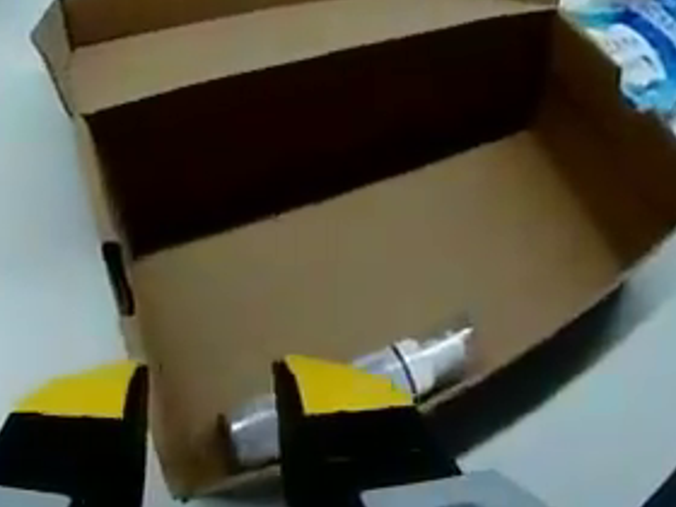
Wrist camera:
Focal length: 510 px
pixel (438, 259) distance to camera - 282 millimetres.
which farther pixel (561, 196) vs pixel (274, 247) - Pixel (561, 196).
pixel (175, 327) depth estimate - 238 millimetres.
